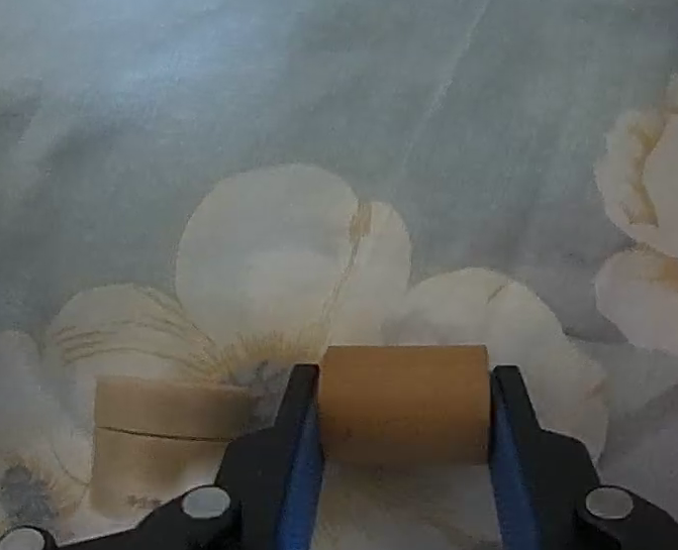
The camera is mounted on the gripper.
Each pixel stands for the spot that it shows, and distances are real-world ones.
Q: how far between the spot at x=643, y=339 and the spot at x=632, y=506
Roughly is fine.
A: 5 centimeters.
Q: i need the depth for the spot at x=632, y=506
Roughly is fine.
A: 7 centimeters.
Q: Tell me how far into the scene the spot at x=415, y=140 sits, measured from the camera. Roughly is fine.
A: 13 centimeters.
